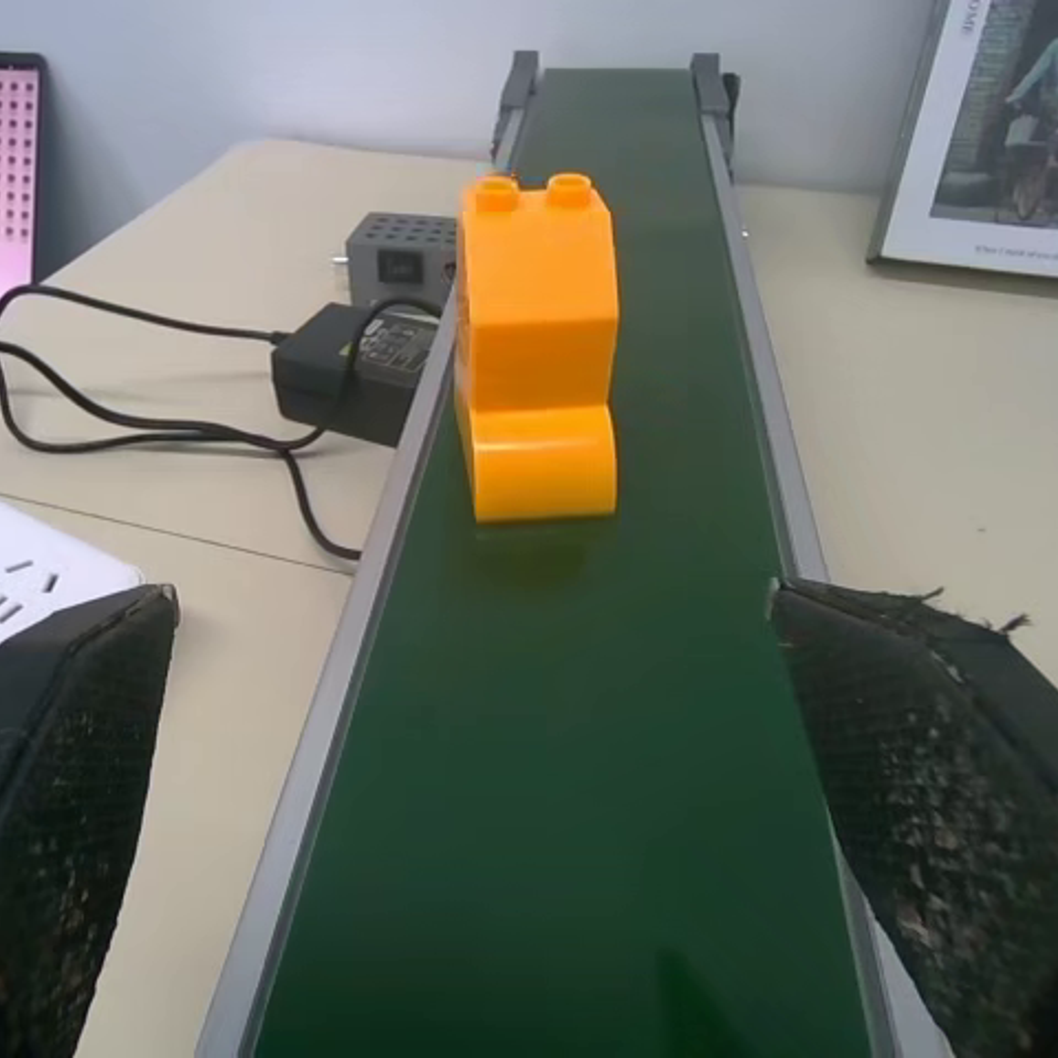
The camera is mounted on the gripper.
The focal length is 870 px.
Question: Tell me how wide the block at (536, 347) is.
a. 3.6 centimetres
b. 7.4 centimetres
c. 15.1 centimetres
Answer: a. 3.6 centimetres

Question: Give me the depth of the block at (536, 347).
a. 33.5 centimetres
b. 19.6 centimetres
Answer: b. 19.6 centimetres

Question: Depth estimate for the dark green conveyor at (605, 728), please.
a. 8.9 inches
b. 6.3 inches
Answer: b. 6.3 inches

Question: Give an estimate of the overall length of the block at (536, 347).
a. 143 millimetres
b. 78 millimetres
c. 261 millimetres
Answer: b. 78 millimetres

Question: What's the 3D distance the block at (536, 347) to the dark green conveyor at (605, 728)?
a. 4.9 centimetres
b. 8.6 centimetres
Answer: b. 8.6 centimetres

